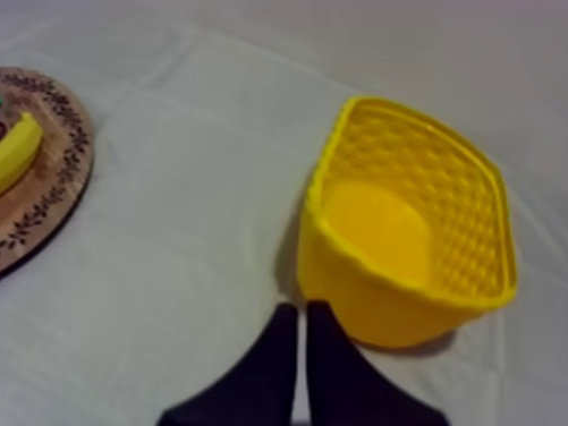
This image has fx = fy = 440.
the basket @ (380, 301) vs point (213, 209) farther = point (213, 209)
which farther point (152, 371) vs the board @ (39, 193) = the board @ (39, 193)
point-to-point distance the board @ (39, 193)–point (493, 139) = 61 cm
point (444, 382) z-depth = 36 cm
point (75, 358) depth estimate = 29 cm
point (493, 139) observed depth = 62 cm
